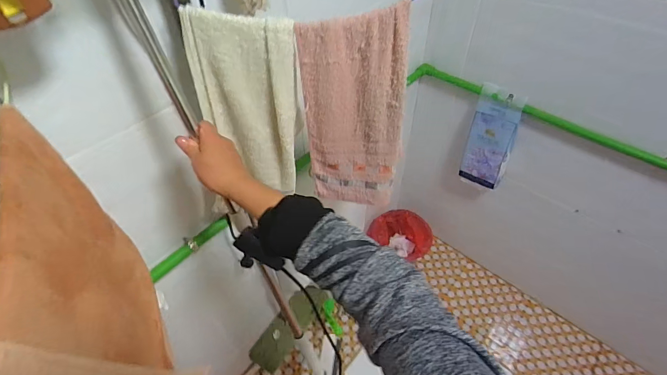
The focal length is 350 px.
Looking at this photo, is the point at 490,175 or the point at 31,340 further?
the point at 490,175

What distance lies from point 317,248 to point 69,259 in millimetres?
263

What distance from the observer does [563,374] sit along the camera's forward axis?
128.2 centimetres

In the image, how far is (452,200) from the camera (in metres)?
1.588

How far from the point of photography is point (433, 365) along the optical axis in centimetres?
28.0

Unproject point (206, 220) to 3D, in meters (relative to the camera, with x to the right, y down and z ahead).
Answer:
(-0.274, 0.070, 0.780)

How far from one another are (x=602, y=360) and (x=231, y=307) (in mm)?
1348

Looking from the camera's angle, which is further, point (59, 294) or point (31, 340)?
point (59, 294)

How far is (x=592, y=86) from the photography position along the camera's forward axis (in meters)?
1.232

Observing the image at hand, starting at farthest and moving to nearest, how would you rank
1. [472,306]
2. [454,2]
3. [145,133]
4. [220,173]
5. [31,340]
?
[472,306], [454,2], [145,133], [220,173], [31,340]

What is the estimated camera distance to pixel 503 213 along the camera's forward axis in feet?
4.783

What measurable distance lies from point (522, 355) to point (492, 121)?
36.31 inches

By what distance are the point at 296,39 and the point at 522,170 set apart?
3.676 feet

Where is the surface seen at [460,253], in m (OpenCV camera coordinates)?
(0.605, 0.310, 1.656)

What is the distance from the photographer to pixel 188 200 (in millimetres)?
730

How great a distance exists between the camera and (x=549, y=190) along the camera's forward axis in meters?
1.377

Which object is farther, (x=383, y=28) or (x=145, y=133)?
(x=145, y=133)

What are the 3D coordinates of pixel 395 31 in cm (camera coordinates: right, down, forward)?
(8.4, -21.3, 46.8)

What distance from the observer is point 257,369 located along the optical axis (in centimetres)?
130.6

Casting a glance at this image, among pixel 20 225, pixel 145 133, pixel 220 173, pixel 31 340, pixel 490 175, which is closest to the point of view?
pixel 31 340

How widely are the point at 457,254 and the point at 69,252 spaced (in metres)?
1.526

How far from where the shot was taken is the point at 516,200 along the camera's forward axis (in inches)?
54.52

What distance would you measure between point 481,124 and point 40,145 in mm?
1124
